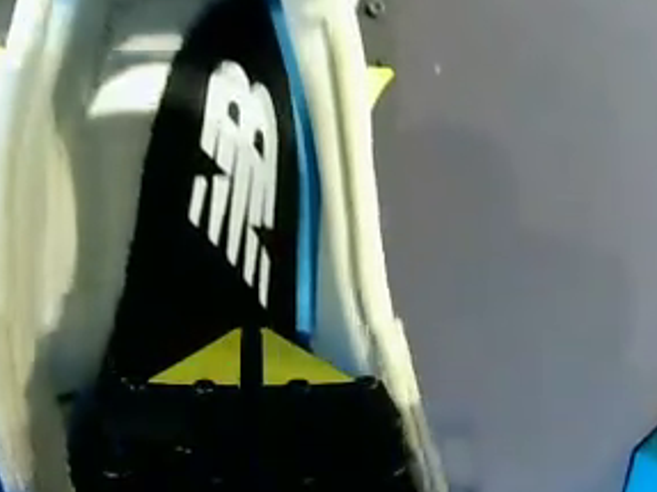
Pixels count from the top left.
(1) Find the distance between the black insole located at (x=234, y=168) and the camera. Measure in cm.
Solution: 12.0cm
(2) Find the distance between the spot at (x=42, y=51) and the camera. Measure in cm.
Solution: 6.4cm
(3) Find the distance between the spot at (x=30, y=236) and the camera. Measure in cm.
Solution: 7.6cm
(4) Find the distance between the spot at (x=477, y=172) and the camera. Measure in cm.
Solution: 19.8cm
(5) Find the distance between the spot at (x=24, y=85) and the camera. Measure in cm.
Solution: 6.3cm
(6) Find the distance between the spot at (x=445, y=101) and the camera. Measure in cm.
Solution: 18.8cm
